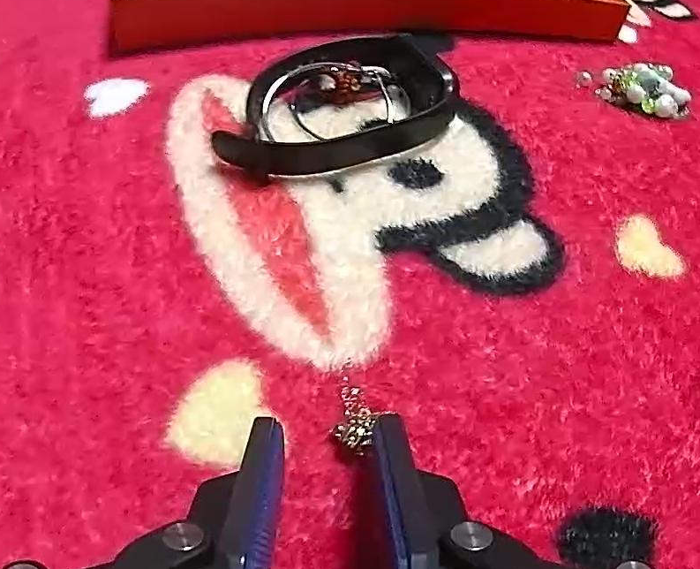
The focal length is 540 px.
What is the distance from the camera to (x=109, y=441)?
0.127 meters

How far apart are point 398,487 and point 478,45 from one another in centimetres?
24.4

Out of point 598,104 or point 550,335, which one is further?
point 598,104

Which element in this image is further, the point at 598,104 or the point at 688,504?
the point at 598,104

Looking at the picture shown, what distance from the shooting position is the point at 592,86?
255 millimetres

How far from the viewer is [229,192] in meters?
0.180

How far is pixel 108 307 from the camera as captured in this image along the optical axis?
150mm

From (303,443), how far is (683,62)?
34.7 centimetres

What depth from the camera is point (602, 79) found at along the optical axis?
0.853ft

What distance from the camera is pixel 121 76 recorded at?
8.66 inches

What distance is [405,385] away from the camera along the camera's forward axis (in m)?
0.144

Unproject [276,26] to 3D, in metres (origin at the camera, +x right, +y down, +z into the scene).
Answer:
(-0.035, -0.126, 0.243)

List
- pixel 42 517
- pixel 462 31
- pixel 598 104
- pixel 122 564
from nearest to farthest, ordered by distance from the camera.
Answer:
pixel 122 564, pixel 42 517, pixel 598 104, pixel 462 31

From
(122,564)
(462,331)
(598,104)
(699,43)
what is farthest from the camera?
(699,43)

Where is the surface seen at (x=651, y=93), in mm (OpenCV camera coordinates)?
(158, -100, 241)

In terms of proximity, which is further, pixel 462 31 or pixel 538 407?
pixel 462 31

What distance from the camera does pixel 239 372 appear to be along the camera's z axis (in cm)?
14.2

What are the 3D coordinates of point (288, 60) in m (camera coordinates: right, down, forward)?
(-0.025, -0.091, 0.207)

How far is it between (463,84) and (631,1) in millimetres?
256

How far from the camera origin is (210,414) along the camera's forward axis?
0.134 m

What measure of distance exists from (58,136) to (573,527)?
22.7 centimetres

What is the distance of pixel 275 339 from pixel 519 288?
0.077m
